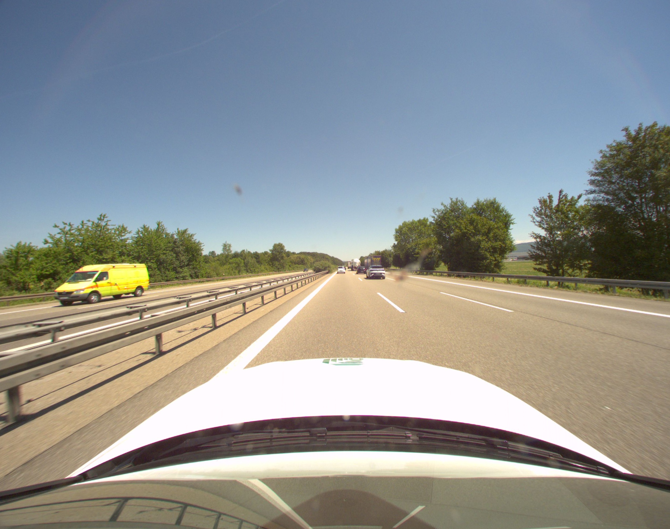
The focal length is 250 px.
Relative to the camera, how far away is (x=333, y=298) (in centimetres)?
1172

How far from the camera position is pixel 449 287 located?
17.1 m

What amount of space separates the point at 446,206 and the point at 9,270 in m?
48.8

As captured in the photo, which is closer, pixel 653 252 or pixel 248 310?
pixel 248 310

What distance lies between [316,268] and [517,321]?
146ft

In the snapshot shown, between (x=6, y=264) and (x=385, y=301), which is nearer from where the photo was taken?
(x=385, y=301)

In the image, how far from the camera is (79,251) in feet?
80.5

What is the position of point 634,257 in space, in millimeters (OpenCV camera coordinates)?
(17564, -328, 14938)

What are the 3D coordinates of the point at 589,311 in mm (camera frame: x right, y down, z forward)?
(7846, 1503, 7878)

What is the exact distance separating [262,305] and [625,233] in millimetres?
20291

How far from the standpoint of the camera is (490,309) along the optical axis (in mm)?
8389

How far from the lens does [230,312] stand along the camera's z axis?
9.00 m

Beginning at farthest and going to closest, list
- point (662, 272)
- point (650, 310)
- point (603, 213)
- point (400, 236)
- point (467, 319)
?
1. point (400, 236)
2. point (603, 213)
3. point (662, 272)
4. point (650, 310)
5. point (467, 319)

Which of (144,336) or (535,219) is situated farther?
(535,219)

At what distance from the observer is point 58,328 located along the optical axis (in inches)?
190

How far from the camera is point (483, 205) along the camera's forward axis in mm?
34869

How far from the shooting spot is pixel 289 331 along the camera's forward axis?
5.95 m

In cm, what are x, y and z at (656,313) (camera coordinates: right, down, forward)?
(976, 154, 773)

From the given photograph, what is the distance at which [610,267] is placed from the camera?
15092mm

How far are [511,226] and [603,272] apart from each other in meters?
22.3

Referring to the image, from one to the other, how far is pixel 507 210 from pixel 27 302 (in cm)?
4979

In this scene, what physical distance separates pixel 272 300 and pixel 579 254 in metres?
22.1

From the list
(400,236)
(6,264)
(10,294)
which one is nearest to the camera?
(10,294)
